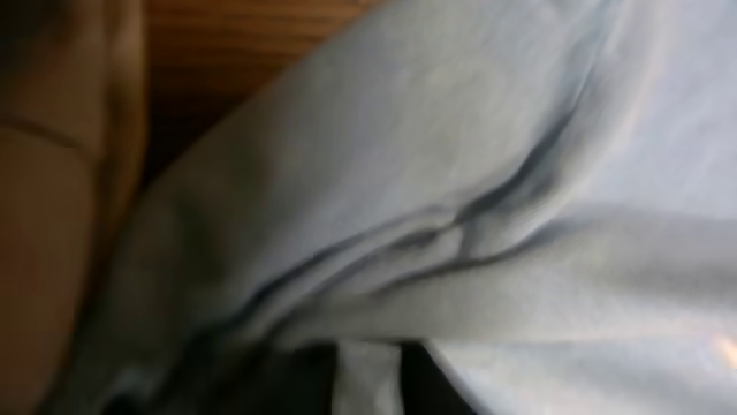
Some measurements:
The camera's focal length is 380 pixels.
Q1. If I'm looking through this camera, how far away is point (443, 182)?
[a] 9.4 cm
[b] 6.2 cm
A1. [a] 9.4 cm

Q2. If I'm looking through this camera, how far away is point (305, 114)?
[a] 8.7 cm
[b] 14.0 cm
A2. [a] 8.7 cm

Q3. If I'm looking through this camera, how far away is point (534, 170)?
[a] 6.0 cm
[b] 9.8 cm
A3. [b] 9.8 cm

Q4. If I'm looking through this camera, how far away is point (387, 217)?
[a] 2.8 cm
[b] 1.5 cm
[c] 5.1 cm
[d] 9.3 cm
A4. [d] 9.3 cm

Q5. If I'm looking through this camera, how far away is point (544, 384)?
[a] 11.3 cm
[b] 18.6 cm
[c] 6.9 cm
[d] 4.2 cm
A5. [a] 11.3 cm

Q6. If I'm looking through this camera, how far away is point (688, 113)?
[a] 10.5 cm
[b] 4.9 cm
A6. [a] 10.5 cm

